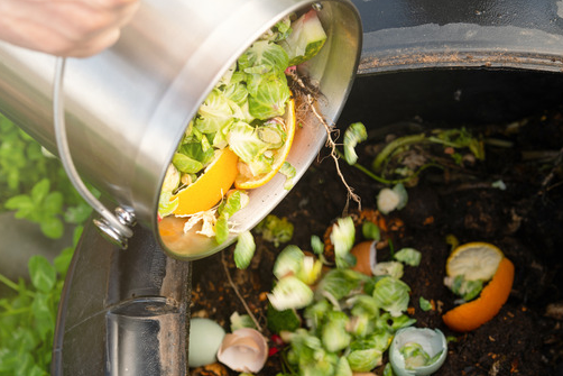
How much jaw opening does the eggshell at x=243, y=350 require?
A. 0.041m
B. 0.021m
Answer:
A
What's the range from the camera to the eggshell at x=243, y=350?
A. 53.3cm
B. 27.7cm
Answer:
A
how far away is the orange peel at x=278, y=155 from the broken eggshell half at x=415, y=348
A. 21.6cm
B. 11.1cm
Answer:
A
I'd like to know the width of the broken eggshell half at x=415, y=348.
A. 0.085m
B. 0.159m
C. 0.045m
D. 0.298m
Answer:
C
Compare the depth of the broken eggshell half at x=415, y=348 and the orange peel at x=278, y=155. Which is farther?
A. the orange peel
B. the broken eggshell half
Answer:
B
